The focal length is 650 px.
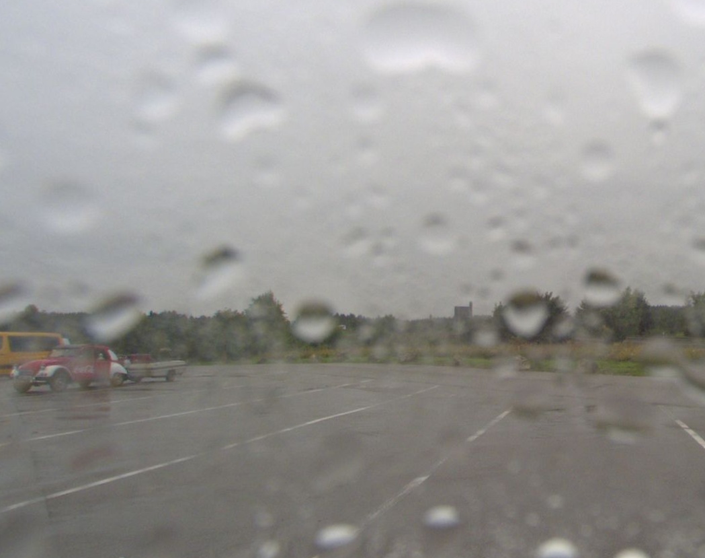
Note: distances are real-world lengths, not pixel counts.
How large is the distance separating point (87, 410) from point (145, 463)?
1701 cm

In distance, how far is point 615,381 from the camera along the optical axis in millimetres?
20602

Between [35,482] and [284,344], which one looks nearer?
[35,482]

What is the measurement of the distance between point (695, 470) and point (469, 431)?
4.85 m

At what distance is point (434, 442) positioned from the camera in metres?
9.89

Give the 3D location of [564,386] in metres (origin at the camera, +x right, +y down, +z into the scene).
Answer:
(6.84, 3.41, 20.19)

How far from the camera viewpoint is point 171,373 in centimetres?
2910

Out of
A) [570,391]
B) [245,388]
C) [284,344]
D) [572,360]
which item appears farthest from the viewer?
[284,344]

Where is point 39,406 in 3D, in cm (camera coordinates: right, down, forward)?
(-917, 406, 2389)

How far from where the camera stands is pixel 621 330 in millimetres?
58009

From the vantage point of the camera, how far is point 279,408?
53.5ft

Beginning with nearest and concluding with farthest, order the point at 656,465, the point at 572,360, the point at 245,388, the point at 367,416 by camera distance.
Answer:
the point at 656,465 → the point at 367,416 → the point at 245,388 → the point at 572,360

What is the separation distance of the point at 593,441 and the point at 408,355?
1210 inches

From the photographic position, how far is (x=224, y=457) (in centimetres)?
966

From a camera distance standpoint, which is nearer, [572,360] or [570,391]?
[570,391]

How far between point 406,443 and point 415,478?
8.79 ft

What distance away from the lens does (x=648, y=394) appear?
1679 cm

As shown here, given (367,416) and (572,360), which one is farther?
(572,360)

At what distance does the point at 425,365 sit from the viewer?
1456 inches

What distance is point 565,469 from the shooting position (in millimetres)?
7084

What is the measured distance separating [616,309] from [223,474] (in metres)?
55.6

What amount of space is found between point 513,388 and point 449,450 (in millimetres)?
12376

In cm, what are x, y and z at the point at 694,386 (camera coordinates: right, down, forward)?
(1011, 311, 1749)
